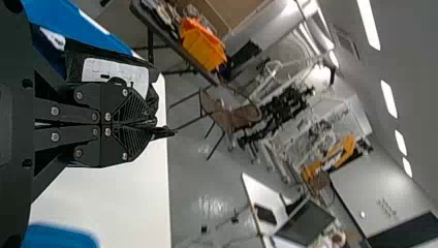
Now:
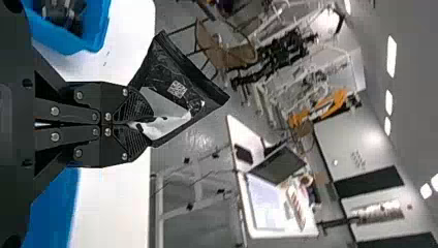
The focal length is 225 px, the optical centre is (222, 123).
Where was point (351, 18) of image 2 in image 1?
[340, 69]
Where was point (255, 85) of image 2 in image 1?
[262, 142]
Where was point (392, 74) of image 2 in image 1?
[394, 115]
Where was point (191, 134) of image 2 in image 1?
[205, 200]
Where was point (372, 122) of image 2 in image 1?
[389, 165]
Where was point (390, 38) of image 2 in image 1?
[383, 82]
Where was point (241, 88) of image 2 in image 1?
[248, 146]
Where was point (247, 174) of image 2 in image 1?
[273, 237]
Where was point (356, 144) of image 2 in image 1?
[380, 191]
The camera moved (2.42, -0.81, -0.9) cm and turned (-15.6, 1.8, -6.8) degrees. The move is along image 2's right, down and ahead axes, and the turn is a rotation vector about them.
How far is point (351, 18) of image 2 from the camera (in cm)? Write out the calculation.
Same point in image 1: (340, 69)
Lens distortion: small
Without the rotation = (340, 69) rotated by (15.6, -1.8, 6.8) degrees = (352, 16)
Parallax in y = 16 - 18 = -2 px, too small to triangulate
Depth by eye ≈ 567.6 cm
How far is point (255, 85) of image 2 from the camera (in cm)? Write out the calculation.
Same point in image 1: (262, 142)
Lens distortion: small
Without the rotation = (262, 142) rotated by (15.6, -1.8, 6.8) degrees = (256, 85)
Parallax in x = 256 - 255 = 1 px, too small to triangulate
Depth by eye ≈ 454.7 cm
